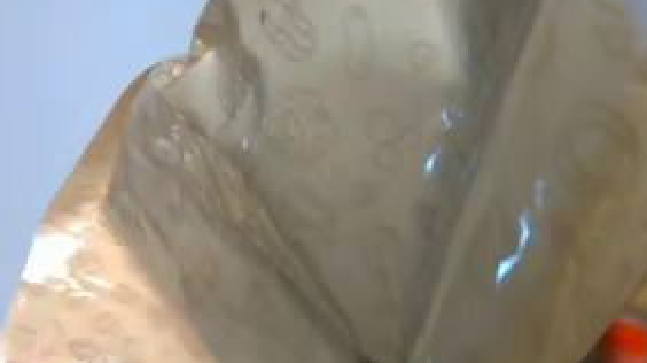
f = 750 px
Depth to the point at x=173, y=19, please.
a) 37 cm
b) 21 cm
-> a
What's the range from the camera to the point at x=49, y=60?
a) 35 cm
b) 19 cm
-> a
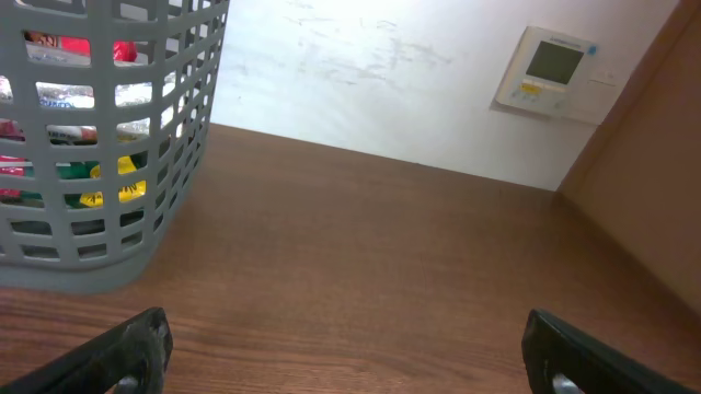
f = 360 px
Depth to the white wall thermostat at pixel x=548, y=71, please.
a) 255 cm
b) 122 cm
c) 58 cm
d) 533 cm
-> c
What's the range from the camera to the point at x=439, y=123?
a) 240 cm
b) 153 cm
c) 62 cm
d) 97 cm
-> c
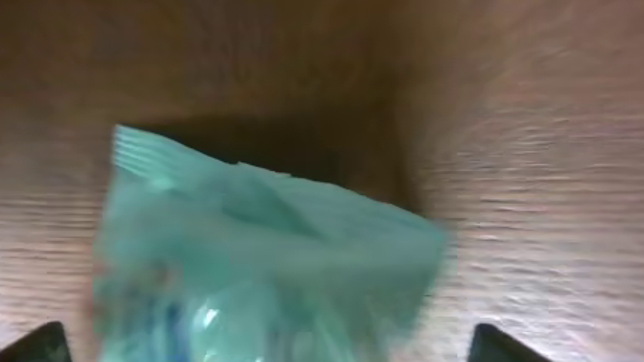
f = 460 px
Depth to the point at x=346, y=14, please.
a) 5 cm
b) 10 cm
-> b
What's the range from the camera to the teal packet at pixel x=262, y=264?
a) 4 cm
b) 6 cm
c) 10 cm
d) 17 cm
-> c
